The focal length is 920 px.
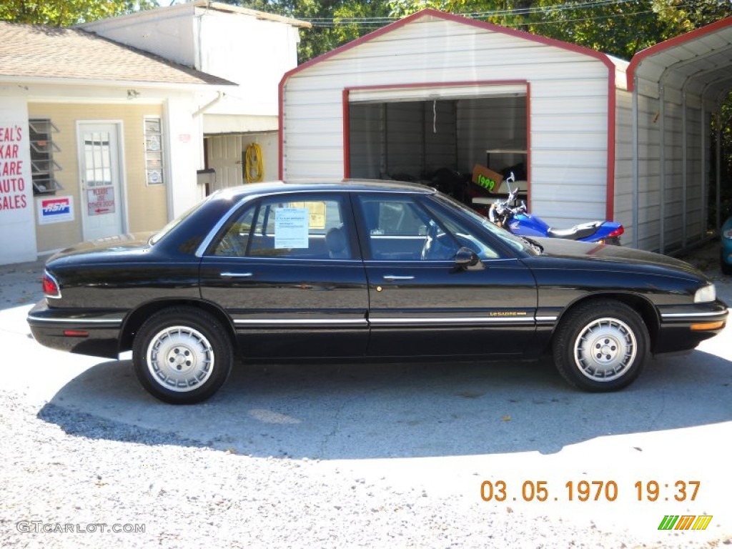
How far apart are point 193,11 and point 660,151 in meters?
9.51

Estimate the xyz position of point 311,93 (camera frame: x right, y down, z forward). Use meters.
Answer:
(-0.80, -2.65, 13.50)

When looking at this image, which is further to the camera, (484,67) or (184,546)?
(484,67)

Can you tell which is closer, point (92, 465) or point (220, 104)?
point (92, 465)

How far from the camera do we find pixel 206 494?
4910 millimetres

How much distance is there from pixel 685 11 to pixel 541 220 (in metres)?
12.5

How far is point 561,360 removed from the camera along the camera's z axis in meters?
6.55

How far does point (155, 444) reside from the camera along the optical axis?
568 cm

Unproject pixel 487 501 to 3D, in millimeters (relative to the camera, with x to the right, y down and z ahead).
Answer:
(636, 1184, 4809)

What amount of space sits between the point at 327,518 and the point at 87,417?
2.35 metres

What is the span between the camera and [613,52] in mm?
23922

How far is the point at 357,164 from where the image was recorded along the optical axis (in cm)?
1602

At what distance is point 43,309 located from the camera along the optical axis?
255 inches

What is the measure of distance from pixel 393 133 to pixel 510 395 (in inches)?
445

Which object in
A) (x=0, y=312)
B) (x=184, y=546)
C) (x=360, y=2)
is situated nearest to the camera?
(x=184, y=546)

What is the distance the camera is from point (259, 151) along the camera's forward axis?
20766 millimetres

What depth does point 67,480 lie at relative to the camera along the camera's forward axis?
201 inches

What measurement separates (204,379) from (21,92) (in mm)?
8404

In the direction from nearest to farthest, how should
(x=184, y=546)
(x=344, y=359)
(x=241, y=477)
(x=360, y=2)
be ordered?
(x=184, y=546) → (x=241, y=477) → (x=344, y=359) → (x=360, y=2)

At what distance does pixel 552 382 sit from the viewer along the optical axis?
273 inches

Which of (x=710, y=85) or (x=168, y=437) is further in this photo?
(x=710, y=85)

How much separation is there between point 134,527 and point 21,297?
22.5 ft

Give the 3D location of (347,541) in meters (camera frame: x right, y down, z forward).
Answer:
(-0.09, 1.26, 4.34)
